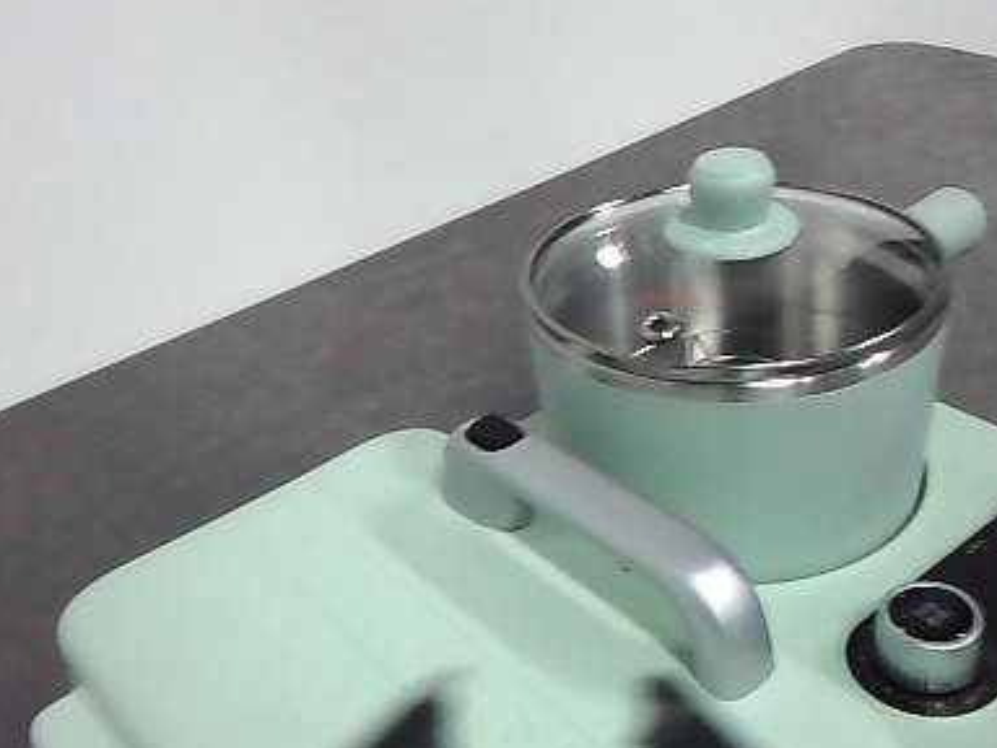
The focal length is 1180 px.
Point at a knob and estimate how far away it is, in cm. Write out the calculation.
Location: (930, 624)
Endpoints: (929, 583), (929, 692)
Apparent span = 692 - 583 = 109 px
True span ≈ 3.6 cm
Distance from the camera = focal length · true span / apparent span = 1180 · 3.6 / 109 = 39.0 cm
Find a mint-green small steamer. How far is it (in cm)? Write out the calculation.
Location: (741, 328)
Endpoints: (528, 305), (932, 402)
Apparent span = √((932 - 528)² + (402 - 305)²) = 415 px
True span ≈ 15.0 cm
Distance from the camera = focal length · true span / apparent span = 1180 · 15.0 / 415 = 42.7 cm
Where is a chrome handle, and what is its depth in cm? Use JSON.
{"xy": [510, 476], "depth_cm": 38.8}
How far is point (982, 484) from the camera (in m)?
0.463
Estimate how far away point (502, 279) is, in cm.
77.4
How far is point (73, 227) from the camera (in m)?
0.688
